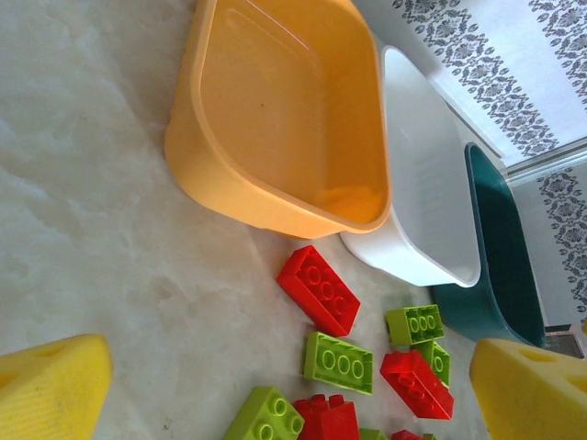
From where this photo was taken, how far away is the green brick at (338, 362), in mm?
approx. 258 millimetres
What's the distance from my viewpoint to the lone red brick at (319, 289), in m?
approx. 0.257 metres
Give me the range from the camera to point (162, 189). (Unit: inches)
approx. 8.7 inches
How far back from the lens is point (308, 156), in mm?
approx. 320 millimetres
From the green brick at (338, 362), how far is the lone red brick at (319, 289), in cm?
approx. 5.4 centimetres
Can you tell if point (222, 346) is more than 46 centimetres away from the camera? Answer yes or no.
no
